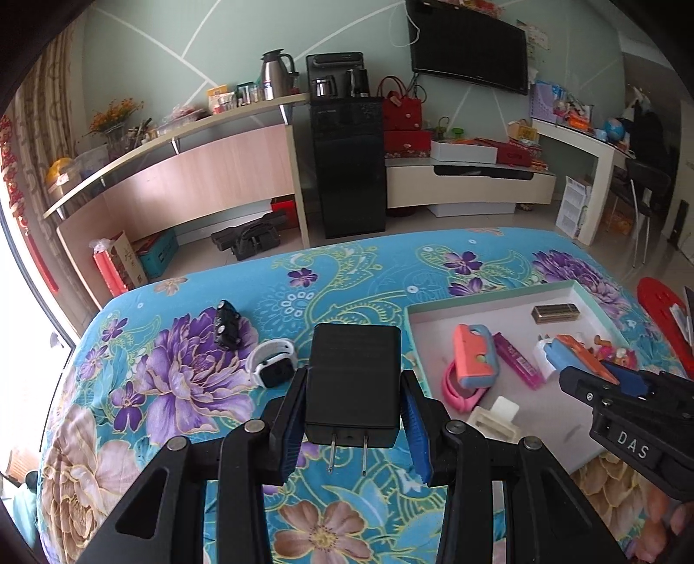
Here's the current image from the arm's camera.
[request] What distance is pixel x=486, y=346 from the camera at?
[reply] ~9.2 in
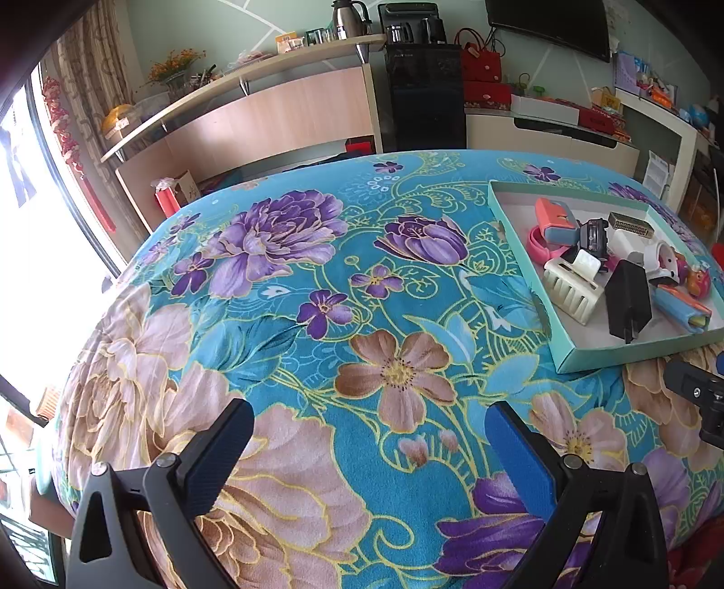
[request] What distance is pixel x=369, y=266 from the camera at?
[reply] ~9.9 in
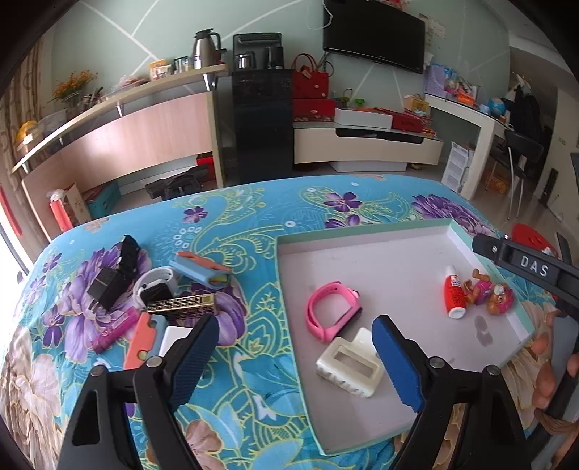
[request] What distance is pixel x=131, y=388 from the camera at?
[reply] ~2.1 in
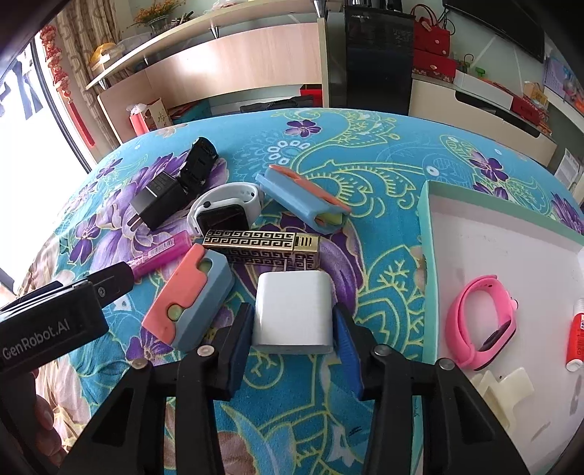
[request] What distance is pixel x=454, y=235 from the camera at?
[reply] ~5.7 in
